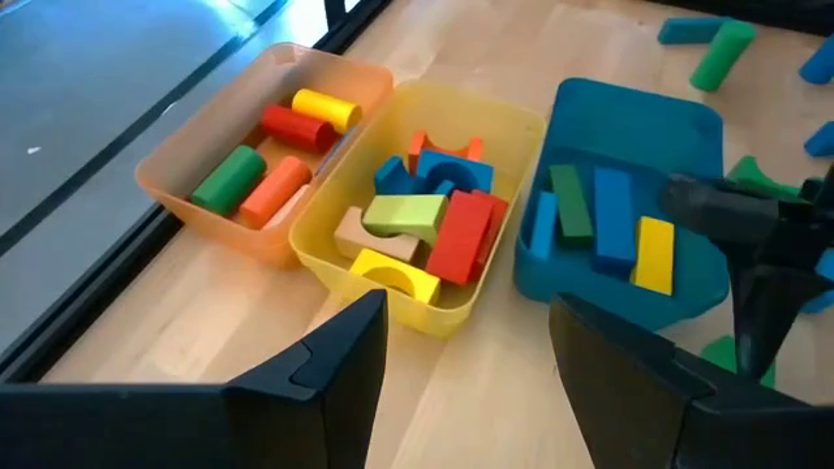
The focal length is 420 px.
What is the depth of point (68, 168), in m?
1.506
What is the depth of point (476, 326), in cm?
30.3
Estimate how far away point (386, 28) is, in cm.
50.8
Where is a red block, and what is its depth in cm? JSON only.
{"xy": [464, 223], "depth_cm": 29.4}
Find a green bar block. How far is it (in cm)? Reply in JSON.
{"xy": [734, 38], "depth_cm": 39.6}
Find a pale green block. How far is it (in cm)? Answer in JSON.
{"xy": [398, 214], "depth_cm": 31.1}
